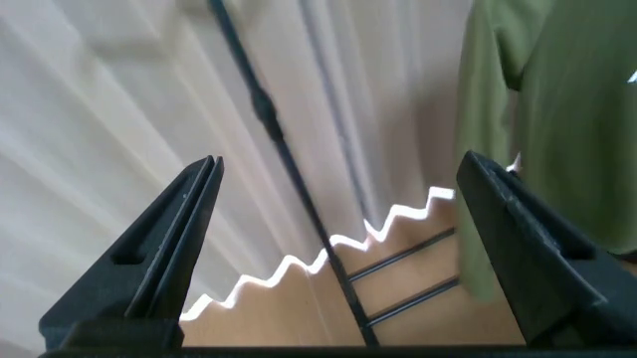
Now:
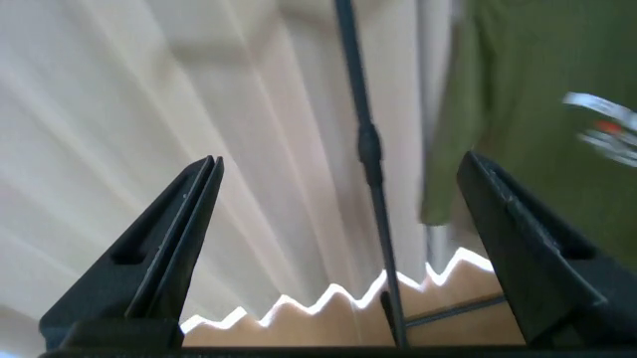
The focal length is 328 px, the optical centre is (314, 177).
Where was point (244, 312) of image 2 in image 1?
[209, 299]
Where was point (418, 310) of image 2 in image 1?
[363, 265]
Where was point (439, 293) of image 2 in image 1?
[380, 248]
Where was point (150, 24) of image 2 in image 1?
[67, 28]
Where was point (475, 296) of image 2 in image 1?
[410, 246]
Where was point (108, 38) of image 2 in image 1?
[29, 44]
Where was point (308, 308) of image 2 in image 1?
[266, 282]
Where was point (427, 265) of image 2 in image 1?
[366, 225]
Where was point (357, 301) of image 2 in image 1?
[310, 267]
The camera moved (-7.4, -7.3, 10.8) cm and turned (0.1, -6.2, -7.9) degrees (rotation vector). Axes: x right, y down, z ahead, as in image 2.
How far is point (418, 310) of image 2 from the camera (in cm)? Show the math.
Match in image 1: (363, 265)
Lens distortion: small
With the camera's turn undone = (363, 265) rotated by (-0.1, 6.2, 7.9) degrees = (387, 276)
Parallax in y = 276 − 310 = -34 px
Pixels from centre = 276 − 177 = 99 px
Depth = (focal length × move down − pixels from centre × move ahead) ÷ parallax = (328 × (-7.3) − 99 × 10.8) ÷ (-34) = (-2394.4 − 1069.2) ÷ (-34) = -3463.6 ÷ (-34) = 101.9 cm
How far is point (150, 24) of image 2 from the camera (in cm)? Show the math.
Match in image 1: (67, 28)
Lens distortion: small
With the camera's turn undone = (67, 28) rotated by (-0.1, 6.2, 7.9) degrees = (139, 11)
Parallax in y = 11 − 24 = -13 px
Pixels from centre = 11 − 177 = -166 px
Depth = (focal length × move down − pixels from centre × move ahead) ÷ parallax = (328 × (-7.3) − (-166) × 10.8) ÷ (-13) = (-2394.4 − (-1792.8)) ÷ (-13) = -601.6 ÷ (-13) = 46.3 cm
